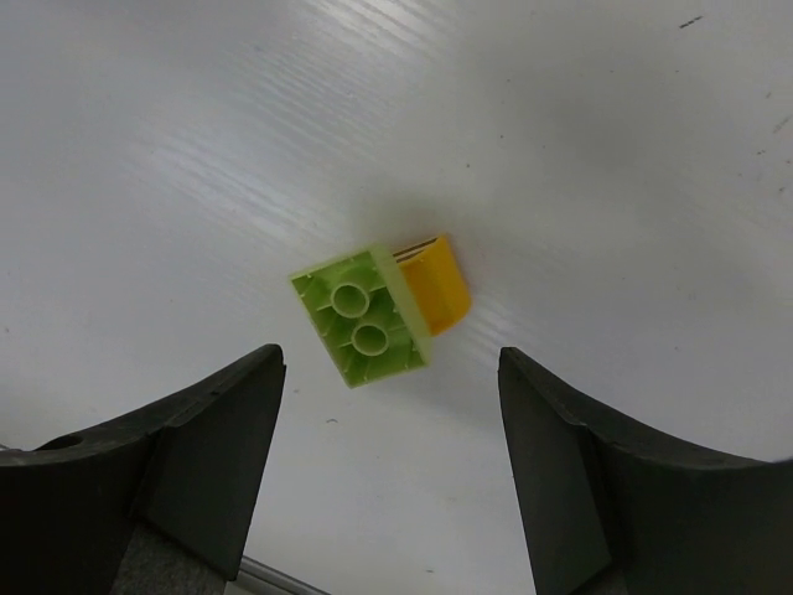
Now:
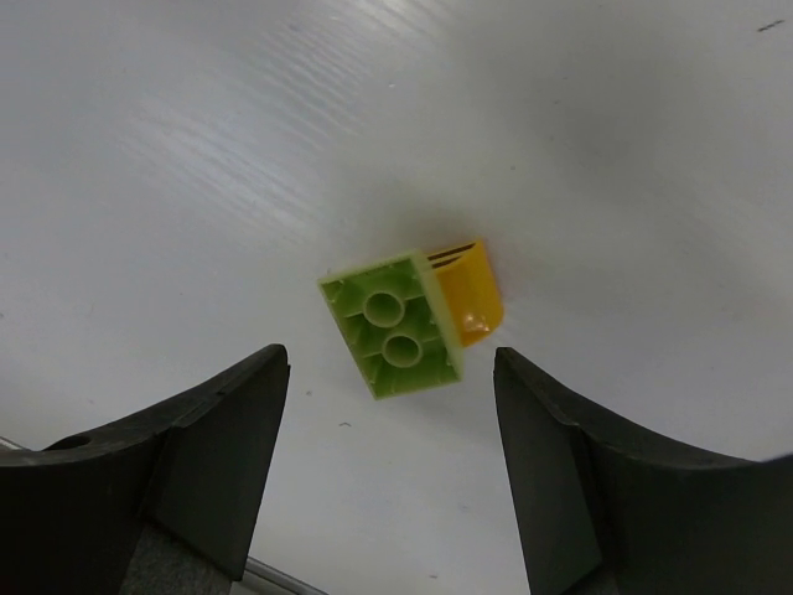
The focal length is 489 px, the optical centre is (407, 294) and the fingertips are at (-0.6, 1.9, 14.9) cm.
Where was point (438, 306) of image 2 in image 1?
[401, 297]
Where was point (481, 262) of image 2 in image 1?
[445, 254]
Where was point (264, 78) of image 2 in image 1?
[236, 96]
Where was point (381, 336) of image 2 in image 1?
[351, 327]
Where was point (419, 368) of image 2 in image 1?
[387, 356]
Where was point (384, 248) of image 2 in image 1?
[356, 247]
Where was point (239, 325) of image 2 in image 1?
[227, 327]
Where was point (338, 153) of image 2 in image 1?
[308, 160]
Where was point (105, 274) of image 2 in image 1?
[100, 285]
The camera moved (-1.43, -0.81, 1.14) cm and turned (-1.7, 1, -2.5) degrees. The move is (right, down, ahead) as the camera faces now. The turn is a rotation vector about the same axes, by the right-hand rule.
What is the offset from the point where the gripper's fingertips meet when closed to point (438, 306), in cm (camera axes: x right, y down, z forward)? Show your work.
In image 1: (401, 297)
Lens distortion: small
With the camera's turn undone = (401, 297) rotated by (1.7, -1, 2.5) degrees = (393, 282)
Disparity in x = 393 - 438 = -45 px
Pixels from centre = 393 - 407 = -14 px
Depth = (focal length · move right - pixels from centre · move ahead) / disparity = (489 · (-1.43) - (-14) · 1.14) / (-45) = (-699.27 - (-15.96)) / (-45) = -683.31 / (-45) = 15.2 cm
Right of the camera = (x - centre x) · depth / focal length = (438 - 407) · 15.2 / 489 = 1.0 cm
Down from the camera = (y - centre y) · depth / focal length = (306 - 294) · 15.2 / 489 = 0.4 cm
Offset = (right, down, depth) - fingertips = (1.0, 0.4, 15.2) - (-0.6, 1.9, 14.9) = (1.6, -1.5, 0.3) cm
Would the fingertips close on that exact spot? maybe
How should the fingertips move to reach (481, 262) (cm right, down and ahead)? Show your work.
In image 1: (445, 254)
Lens distortion: small
With the camera's turn undone = (445, 254) rotated by (1.7, -1, 2.5) degrees = (439, 241)
Disparity in x = 439 - 481 = -42 px
Pixels from centre = 439 - 407 = 32 px
Depth = (focal length · move right - pixels from centre · move ahead) / disparity = (489 · (-1.43) - 32 · 1.14) / (-42) = (-699.27 - 36.48) / (-42) = -735.75 / (-42) = 17.5 cm
Right of the camera = (x - centre x) · depth / focal length = (481 - 407) · 17.5 / 489 = 2.6 cm
Down from the camera = (y - centre y) · depth / focal length = (262 - 294) · 17.5 / 489 = -1.1 cm
Offset = (right, down, depth) - fingertips = (2.6, -1.1, 17.5) - (-0.6, 1.9, 14.9) = (3.2, -3.0, 2.6) cm
Would the fingertips close on that exact spot? no
